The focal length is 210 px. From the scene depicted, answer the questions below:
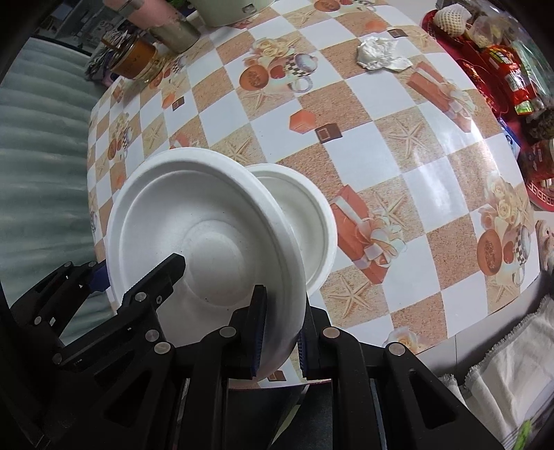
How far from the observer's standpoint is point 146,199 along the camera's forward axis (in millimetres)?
127

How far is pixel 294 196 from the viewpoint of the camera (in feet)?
0.69

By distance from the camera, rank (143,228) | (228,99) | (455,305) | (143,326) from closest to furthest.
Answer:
(143,326), (143,228), (455,305), (228,99)

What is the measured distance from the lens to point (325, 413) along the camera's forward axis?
25.2cm

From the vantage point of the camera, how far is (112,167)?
1.171 ft

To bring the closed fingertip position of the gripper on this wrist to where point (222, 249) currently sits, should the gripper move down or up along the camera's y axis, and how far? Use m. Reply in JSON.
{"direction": "up", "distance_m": 0.028}

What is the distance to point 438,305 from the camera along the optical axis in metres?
0.21

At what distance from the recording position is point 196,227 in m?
0.14

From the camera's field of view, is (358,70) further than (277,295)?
Yes

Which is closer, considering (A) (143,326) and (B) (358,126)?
(A) (143,326)

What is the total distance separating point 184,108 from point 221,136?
0.383 feet

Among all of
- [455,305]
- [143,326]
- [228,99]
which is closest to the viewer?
[143,326]

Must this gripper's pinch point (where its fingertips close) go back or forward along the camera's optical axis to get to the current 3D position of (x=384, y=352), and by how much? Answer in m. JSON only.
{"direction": "back", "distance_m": 0.064}

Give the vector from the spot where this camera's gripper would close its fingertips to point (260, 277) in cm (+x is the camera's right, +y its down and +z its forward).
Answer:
(-1.2, -1.1, 0.0)

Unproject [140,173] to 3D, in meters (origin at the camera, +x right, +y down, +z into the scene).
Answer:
(-0.087, -0.040, 0.111)

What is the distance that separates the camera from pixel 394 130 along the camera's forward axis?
0.22m

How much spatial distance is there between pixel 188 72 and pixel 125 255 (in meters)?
0.39

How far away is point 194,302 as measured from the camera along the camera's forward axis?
0.15m

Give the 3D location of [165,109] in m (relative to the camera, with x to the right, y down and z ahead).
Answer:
(-0.217, -0.243, 0.317)

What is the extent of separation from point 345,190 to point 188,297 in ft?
0.67

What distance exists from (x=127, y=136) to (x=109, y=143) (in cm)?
9.0

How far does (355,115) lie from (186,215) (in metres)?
0.24

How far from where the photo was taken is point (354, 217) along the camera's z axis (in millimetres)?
242

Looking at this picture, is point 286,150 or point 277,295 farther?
point 286,150

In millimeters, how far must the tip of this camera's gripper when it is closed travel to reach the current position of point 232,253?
42

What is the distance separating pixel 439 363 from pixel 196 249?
0.35 meters

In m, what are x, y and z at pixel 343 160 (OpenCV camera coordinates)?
(0.080, -0.093, 0.242)
